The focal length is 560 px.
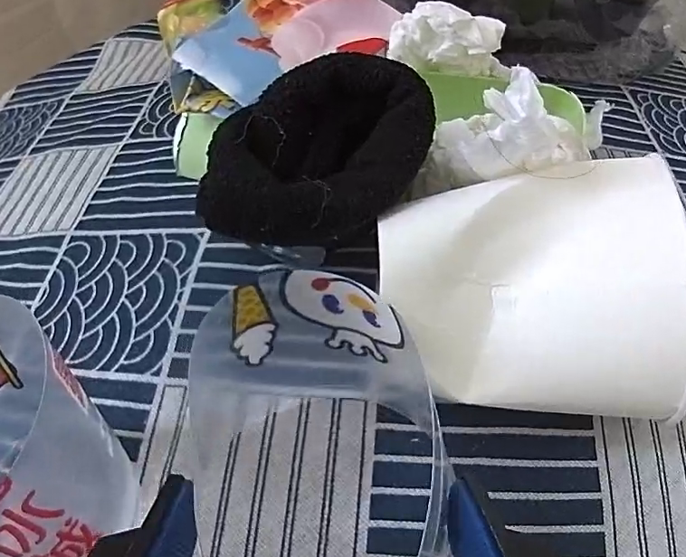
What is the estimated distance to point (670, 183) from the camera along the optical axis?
134mm

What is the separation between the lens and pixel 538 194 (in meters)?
0.14

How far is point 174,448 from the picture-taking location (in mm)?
165

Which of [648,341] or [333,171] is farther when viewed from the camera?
[333,171]

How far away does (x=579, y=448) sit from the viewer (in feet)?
0.51

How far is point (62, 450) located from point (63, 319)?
115 millimetres

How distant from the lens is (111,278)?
22.0 cm

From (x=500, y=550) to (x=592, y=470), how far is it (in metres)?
0.08

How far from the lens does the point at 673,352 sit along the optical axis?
0.12 m

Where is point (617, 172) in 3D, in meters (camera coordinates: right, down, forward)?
(0.077, -0.032, 0.142)

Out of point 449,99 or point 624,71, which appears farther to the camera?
point 624,71

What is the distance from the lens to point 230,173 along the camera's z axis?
0.15 metres

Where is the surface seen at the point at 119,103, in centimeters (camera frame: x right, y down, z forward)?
(-14.1, -11.7, 32.9)

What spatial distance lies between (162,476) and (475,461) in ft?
0.32

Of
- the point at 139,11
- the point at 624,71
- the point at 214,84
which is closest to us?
the point at 214,84

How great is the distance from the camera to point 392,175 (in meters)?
0.15

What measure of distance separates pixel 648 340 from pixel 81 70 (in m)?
0.42
